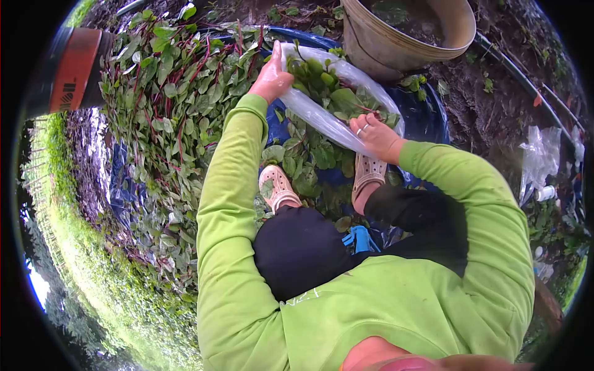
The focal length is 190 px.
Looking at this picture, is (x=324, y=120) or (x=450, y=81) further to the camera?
(x=450, y=81)

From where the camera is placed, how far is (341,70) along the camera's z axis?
17.02 inches

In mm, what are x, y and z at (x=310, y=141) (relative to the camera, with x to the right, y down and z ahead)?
(8, -143, 638)

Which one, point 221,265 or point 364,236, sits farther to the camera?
point 364,236

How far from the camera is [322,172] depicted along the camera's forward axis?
2.139 ft

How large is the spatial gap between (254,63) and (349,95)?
371mm

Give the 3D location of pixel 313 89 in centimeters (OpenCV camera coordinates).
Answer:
(1.7, -26.1, 48.0)

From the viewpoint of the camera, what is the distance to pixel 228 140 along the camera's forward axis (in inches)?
10.66

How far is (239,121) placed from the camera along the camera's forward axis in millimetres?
280

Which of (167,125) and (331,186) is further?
(331,186)

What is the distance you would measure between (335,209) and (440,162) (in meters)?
0.457

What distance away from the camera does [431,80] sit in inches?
20.71

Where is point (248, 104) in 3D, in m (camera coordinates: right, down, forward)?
(-0.100, -0.133, 0.291)

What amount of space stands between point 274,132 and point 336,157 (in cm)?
22.9

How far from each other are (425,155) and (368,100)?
0.769 feet

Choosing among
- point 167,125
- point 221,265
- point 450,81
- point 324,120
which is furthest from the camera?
point 450,81

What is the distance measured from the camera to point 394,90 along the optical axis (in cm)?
57.2

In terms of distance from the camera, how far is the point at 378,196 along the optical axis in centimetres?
54.6

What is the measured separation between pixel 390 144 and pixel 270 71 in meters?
0.301

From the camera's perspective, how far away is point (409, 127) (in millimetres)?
606

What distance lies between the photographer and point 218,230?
0.744 feet

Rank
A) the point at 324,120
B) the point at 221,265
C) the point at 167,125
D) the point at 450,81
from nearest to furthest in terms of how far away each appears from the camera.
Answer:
1. the point at 221,265
2. the point at 324,120
3. the point at 167,125
4. the point at 450,81

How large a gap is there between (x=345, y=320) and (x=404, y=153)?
0.335 meters
